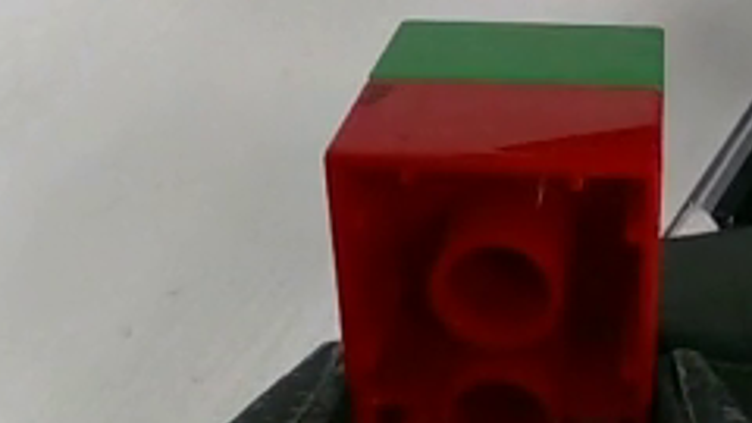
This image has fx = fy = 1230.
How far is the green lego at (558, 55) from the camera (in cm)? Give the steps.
True size ~ 3.1 cm
Opposite edges: (384, 51), (663, 58)
Size in pixels = sqrt((663 - 384)**2 + (58 - 51)**2) = 279 px
Depth = focal length * true size / size in pixels = 1230 * 3.1 / 279 = 13.7 cm
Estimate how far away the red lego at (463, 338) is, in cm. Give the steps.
True size ~ 3.1 cm
Opposite edges: (342, 336), (656, 342)
Size in pixels = sqrt((656 - 342)**2 + (342 - 336)**2) = 314 px
Depth = focal length * true size / size in pixels = 1230 * 3.1 / 314 = 12.1 cm
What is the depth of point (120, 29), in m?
0.320
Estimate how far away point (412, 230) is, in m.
0.118
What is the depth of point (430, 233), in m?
0.118
